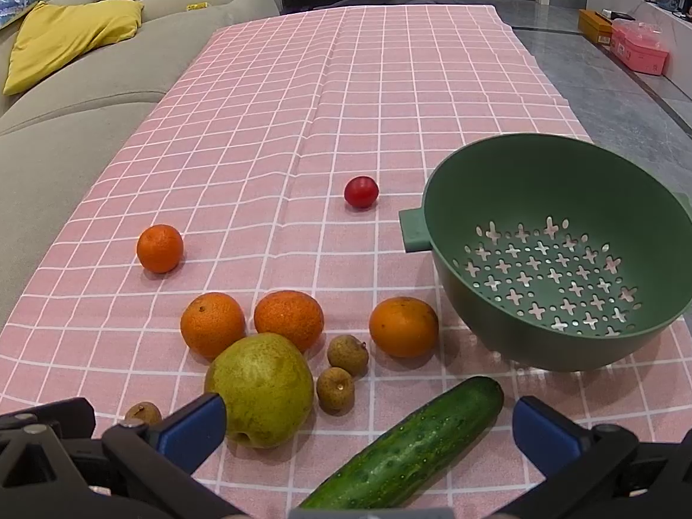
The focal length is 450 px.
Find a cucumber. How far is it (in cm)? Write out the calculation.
Position in the image: (414, 449)
Edges: (387, 430), (428, 481)
Span in the image = sqrt((428 - 387)**2 + (481 - 430)**2) = 65 px
True span ~ 3.5 cm
Depth = focal length * true span / span in the image = 450 * 3.5 / 65 = 24.2 cm
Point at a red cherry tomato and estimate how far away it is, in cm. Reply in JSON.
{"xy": [362, 192], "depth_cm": 39.0}
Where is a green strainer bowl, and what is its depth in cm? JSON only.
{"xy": [566, 256], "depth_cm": 35.0}
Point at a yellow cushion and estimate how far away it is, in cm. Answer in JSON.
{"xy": [55, 36], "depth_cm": 88.7}
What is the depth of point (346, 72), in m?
0.616
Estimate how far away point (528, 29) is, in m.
1.916
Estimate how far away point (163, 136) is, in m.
0.546
